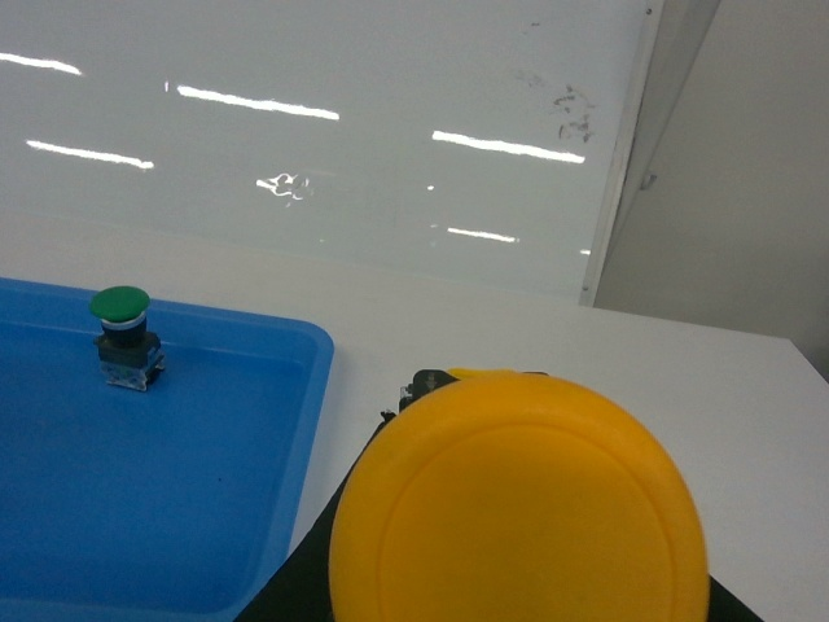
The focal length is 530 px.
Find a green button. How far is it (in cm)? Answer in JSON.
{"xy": [127, 340], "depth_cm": 37.3}
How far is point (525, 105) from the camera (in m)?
0.585
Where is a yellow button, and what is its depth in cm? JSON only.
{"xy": [518, 499], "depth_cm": 6.0}
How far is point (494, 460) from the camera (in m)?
0.061
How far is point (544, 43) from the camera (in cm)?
57.1
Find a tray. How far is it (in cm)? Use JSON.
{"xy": [130, 478], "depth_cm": 34.4}
